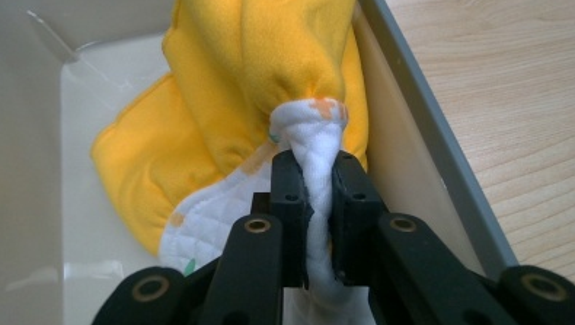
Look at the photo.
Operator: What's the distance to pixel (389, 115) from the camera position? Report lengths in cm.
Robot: about 13.8 centimeters
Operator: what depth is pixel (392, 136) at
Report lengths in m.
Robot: about 0.138 meters
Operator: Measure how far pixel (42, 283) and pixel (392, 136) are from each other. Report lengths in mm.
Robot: about 185 millimeters
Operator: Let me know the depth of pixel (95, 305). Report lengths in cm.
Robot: about 16.7 centimeters
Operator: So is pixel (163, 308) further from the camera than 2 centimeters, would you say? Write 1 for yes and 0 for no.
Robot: 1
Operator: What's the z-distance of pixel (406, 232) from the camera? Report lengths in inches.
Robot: about 2.8 inches
